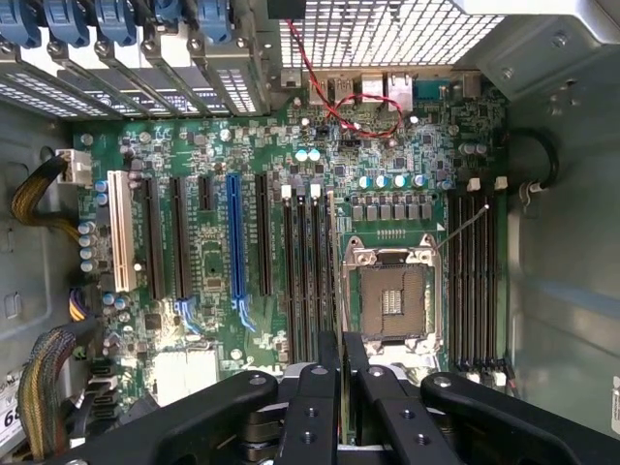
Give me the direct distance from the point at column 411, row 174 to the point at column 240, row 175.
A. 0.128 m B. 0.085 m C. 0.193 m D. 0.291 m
A
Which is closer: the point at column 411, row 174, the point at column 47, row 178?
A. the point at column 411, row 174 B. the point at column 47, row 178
B
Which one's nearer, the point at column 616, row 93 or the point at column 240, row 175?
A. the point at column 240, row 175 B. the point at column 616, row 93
B
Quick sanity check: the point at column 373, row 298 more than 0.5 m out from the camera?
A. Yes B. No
B
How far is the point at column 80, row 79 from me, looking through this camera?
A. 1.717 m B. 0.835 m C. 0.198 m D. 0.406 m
C
